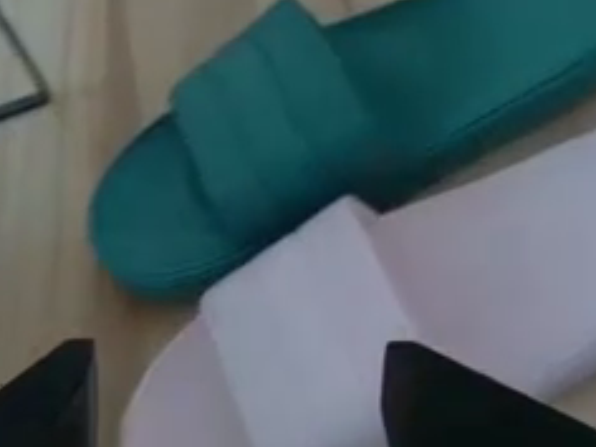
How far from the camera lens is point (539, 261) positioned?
1.049 feet

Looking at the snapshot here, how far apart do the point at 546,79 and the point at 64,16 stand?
297mm

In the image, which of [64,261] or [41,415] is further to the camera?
[64,261]

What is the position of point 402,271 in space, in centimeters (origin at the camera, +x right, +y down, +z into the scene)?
(3.8, 1.8, 32.1)

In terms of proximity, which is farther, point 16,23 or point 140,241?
point 16,23

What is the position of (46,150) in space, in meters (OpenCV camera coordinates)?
(-0.140, -0.041, 0.441)

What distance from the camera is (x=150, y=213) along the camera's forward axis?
36.4 centimetres

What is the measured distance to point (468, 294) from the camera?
0.321 metres

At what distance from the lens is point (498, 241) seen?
1.074 ft

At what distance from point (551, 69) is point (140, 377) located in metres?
0.217

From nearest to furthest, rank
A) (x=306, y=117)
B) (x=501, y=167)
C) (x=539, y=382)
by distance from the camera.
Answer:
(x=539, y=382), (x=306, y=117), (x=501, y=167)

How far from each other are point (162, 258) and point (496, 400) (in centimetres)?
27.3

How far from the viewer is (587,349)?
306mm

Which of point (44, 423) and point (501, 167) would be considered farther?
point (501, 167)

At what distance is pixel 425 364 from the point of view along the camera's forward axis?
3.95 inches

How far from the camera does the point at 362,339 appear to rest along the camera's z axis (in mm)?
273

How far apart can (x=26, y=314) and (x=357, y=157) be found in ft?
0.575

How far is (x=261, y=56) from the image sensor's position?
1.186 feet

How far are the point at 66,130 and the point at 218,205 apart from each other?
15.3 cm

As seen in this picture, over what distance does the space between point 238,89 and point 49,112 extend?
156 millimetres

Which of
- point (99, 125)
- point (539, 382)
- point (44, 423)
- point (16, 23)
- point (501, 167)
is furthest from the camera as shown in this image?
point (16, 23)

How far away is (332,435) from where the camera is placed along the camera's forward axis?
0.267m

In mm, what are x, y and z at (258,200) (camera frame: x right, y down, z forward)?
(-17, -9, 335)
